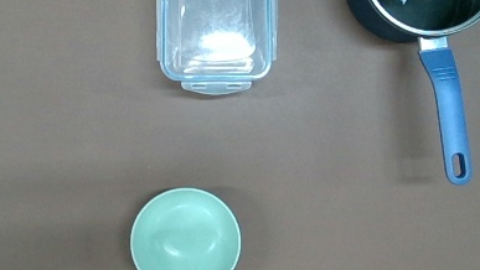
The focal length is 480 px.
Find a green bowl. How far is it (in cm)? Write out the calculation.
Position in the image: (185, 242)
Edges: (129, 242), (241, 242)
Span in the image = 241 − 129 = 112 px
Physical span ≈ 13.9 cm
Depth = focal length × physical span ÷ span in the image = 480 × 13.9 ÷ 112 = 59.6 cm
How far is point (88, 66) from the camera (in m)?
0.623
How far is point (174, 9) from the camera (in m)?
0.607
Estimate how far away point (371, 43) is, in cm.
63.4
